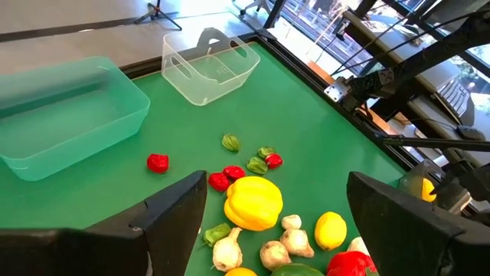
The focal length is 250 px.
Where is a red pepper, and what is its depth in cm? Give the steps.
Pixel: (157, 161)
Endpoints: (147, 163), (168, 163)
Size in the image = 168 - 147 = 21 px
Actual size ≈ 3.0 cm
Distance from the camera = focal length · actual size / size in the image = 250 · 3.0 / 21 = 35.7 cm
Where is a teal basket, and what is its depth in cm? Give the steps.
Pixel: (75, 106)
Endpoints: (62, 65), (81, 159)
Size in the image = √((81 - 62)² + (159 - 65)²) = 96 px
Actual size ≈ 14.2 cm
Distance from the camera = focal length · actual size / size in the image = 250 · 14.2 / 96 = 37.0 cm
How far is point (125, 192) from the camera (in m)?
0.350
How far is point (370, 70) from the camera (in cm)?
98.2
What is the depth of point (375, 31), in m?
0.958
